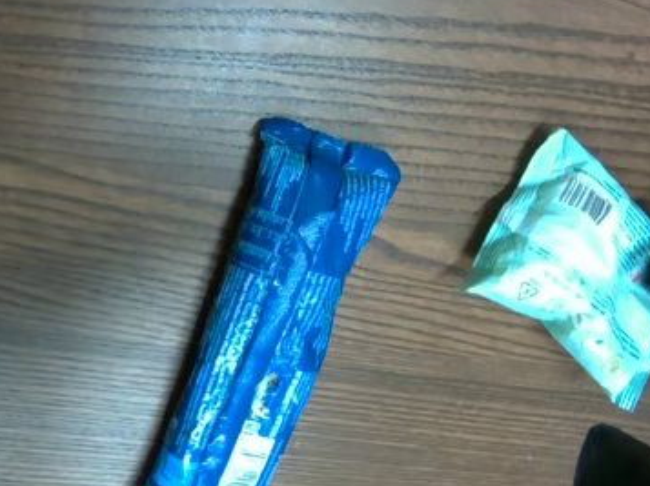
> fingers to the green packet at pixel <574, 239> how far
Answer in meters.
Approximately 0.226 m.
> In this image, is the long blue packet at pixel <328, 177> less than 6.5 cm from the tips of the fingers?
Nope
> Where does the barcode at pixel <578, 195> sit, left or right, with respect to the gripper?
right
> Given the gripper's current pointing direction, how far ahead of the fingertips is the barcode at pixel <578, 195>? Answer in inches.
Roughly 7.0 in.
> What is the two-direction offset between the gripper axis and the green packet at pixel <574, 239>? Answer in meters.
Right: 0.144 m / down: 0.041 m.
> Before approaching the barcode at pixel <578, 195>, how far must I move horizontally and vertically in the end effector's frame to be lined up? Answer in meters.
Right: 0.145 m / down: 0.023 m.
